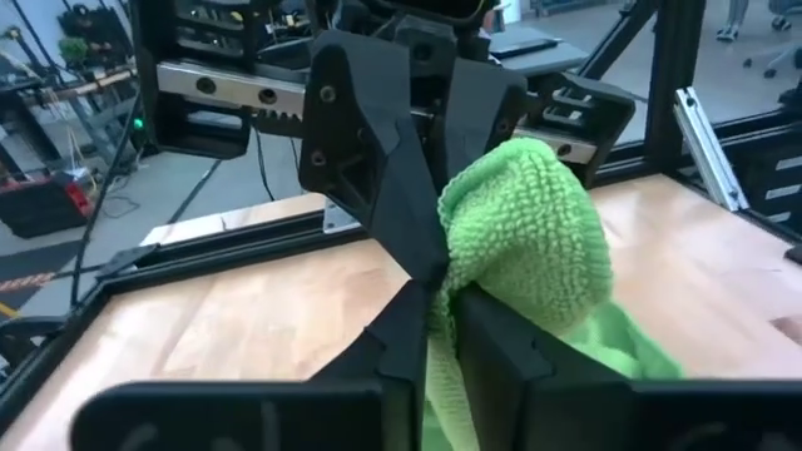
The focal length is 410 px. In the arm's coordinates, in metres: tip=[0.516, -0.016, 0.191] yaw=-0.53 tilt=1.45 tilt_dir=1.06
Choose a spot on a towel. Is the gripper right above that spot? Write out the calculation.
Towel: pixel (526, 238)
Spot straight below the gripper: (441, 300)
Error right in the image ≈ 0.021 m
Error up in the image ≈ -0.012 m (measured parallel to the ground, though from here the point appears above the landing spot)
Image right, in the arm's axes = (cos(yaw), sin(yaw)) = (cos(-0.53), sin(-0.53)) = (0.863, -0.506)
Image up, in the arm's axes = (-sin(yaw), cos(yaw)) = (0.506, 0.863)
Move = error right · image right + error up · image up = 0.021 · (0.863, -0.506) + (-0.012) · (0.506, 0.863) = (0.012, -0.021) m
Goal = tip + move = (0.516, -0.016) + (0.012, -0.021) = (0.528, -0.037) m
Distance to move = √(0.012² + (-0.021)²) = 0.024 m
Lined up (within 0.02 m)? 0.024 ≥ 0.02, so no
